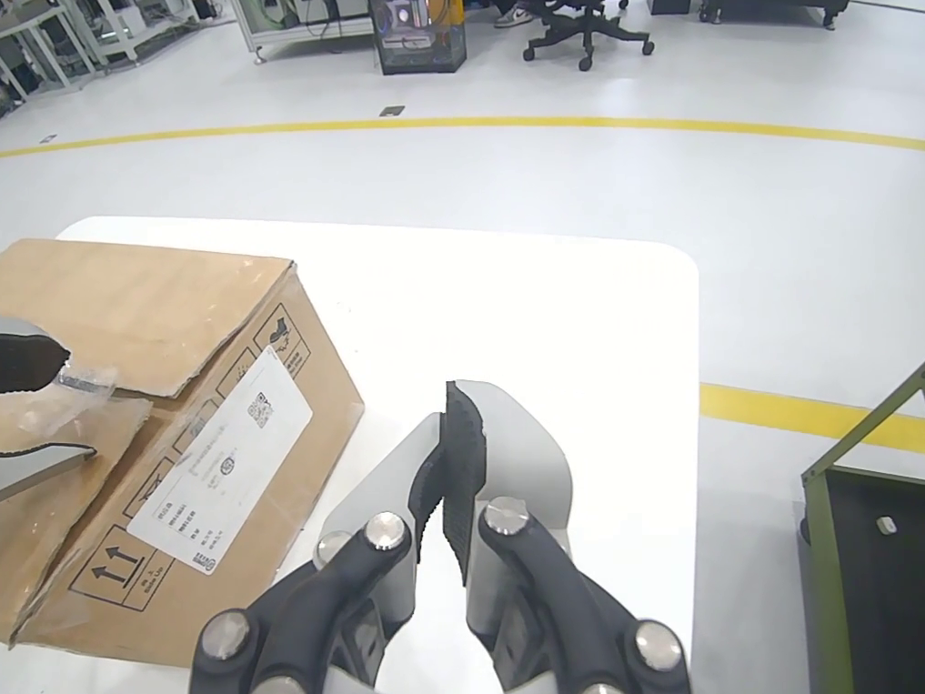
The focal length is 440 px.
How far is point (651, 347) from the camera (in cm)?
40.3
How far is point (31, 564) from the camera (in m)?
0.182
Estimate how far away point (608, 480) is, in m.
0.337
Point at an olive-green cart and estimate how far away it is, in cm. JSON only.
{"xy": [885, 498], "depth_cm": 73.2}
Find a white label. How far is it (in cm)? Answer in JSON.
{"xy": [236, 461], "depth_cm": 27.1}
